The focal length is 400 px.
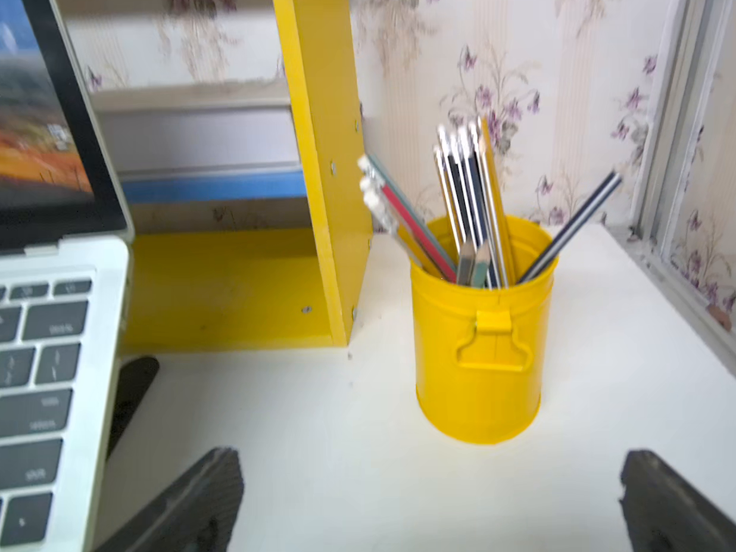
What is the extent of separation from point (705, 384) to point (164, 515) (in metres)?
0.338

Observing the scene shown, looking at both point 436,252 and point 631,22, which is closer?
point 436,252

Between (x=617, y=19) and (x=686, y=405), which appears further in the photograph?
(x=617, y=19)

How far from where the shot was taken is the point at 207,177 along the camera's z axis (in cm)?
30.2

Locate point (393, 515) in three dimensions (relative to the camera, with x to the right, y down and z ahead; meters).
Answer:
(0.016, 0.125, 0.237)

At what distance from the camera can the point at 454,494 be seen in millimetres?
239

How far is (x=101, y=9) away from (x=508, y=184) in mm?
521

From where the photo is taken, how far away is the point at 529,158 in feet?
1.625

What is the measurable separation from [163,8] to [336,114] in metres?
0.297

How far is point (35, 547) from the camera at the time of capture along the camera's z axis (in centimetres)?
17.4

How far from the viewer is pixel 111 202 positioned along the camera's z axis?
0.210 meters

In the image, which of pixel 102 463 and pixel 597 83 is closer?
pixel 102 463

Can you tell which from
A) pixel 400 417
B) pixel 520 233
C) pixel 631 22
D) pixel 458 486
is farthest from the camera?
pixel 631 22

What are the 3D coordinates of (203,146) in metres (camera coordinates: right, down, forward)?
(-0.114, -0.087, 0.298)

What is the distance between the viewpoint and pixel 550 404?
0.908ft

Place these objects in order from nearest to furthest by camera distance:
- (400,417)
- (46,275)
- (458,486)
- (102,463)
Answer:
(102,463) → (46,275) → (458,486) → (400,417)

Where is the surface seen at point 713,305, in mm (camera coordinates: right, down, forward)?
(386, 31, 403)

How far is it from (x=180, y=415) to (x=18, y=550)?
0.145 metres

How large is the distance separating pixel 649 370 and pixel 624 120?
0.322m

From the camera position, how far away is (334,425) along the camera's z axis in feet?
0.956

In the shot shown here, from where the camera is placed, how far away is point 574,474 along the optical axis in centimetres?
23.5

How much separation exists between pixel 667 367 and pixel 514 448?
0.472 ft

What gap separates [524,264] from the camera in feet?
0.884
